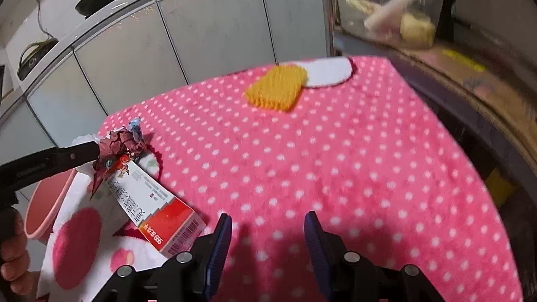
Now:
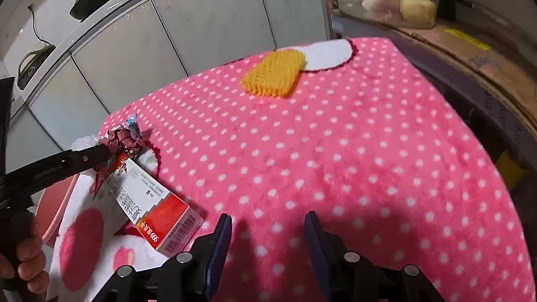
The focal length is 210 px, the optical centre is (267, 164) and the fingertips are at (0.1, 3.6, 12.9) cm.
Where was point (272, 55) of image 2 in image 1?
[275, 69]
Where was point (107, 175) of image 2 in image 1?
[107, 176]
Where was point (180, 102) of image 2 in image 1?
[182, 109]
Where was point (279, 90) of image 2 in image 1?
[281, 104]
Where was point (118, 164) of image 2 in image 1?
[120, 165]
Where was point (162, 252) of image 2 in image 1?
[165, 254]
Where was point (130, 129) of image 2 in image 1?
[132, 132]
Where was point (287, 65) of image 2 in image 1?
[290, 80]
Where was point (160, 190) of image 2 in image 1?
[164, 194]
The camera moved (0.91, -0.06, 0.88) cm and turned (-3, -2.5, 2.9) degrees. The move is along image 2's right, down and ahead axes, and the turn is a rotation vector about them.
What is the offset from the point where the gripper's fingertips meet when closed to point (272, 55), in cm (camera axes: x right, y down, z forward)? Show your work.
Same point in image 1: (275, 69)
Lens distortion: too large to triangulate
Depth by eye ≈ 24.6 cm
Right of the camera ≈ 0.6 cm
Down from the camera ≈ -14.0 cm
From the fingertips = (right, down, depth) - fingertips = (0.6, -14.0, 24.6) - (0.1, 3.6, 12.9) = (0.5, -17.6, 11.7) cm
Would closing now pinch that exact spot? no
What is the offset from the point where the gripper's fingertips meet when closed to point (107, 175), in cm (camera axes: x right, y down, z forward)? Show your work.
Same point in image 1: (107, 176)
Lens distortion: too large to triangulate
Depth by eye ≈ 17.7 cm
Right of the camera ≈ -17.2 cm
Down from the camera ≈ 1.2 cm
From the fingertips = (right, down, depth) - fingertips = (-17.2, 1.2, 17.7) - (0.1, 3.6, 12.9) = (-17.3, -2.4, 4.8) cm
Would closing now pinch that exact spot? no
